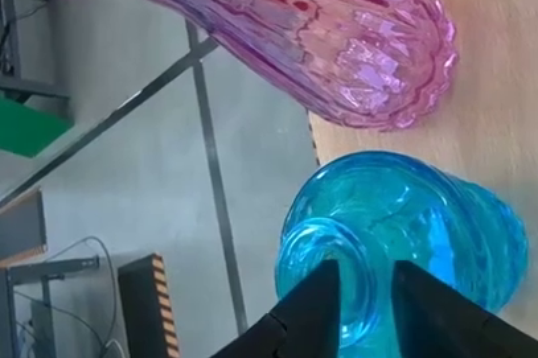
**Question:** Would the small blue vase at pixel (381, 210) need to be nudged right or left to be horizontally centred in the image?
A. right
B. left
**Answer:** B

**Question:** Is the direct distance between the pink vase at pixel (337, 28) and the gripper's fingertips over 1.5 inches?
A. No
B. Yes
**Answer:** B

